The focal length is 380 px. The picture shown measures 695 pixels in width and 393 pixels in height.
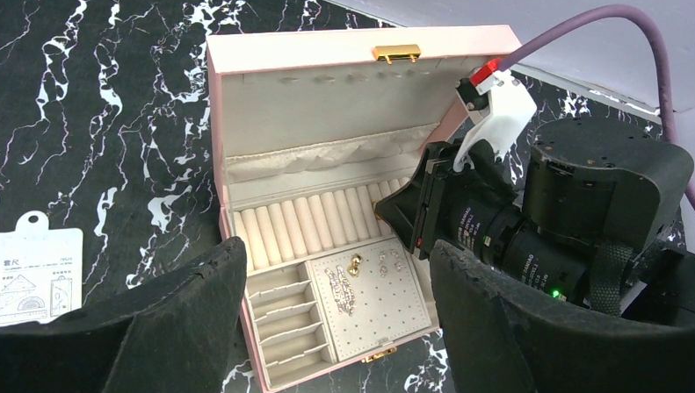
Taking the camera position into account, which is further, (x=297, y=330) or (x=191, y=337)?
(x=297, y=330)

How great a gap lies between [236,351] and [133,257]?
143 millimetres

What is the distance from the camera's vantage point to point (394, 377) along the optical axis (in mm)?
438

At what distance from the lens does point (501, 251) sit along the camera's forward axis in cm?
26.2

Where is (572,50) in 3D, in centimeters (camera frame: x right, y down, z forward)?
(37.7, -24.5, 63.9)

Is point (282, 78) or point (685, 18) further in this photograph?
point (685, 18)

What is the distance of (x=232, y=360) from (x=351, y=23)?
0.469 m

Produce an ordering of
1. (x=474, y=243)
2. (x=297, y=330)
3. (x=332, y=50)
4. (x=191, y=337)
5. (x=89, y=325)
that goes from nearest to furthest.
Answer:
1. (x=89, y=325)
2. (x=191, y=337)
3. (x=332, y=50)
4. (x=474, y=243)
5. (x=297, y=330)

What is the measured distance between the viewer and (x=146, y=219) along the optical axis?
39.3cm

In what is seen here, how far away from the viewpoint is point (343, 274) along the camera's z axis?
0.370 m

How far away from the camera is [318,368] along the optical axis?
0.337 meters

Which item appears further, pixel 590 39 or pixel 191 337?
pixel 590 39

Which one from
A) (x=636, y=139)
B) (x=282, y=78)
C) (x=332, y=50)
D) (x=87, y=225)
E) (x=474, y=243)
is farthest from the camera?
(x=87, y=225)

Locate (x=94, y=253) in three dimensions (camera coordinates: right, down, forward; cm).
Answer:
(-25.1, 5.7, 36.9)

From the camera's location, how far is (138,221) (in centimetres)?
39.1

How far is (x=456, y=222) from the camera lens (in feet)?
0.960

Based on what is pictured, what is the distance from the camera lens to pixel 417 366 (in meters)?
0.451

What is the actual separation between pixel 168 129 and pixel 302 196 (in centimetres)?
18.0

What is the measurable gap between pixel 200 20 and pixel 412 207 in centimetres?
36.0

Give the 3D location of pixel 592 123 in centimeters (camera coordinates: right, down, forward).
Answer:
(13.6, -4.1, 21.2)

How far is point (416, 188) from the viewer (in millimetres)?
332

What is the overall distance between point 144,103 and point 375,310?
34.0cm

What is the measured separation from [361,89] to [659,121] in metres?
0.763
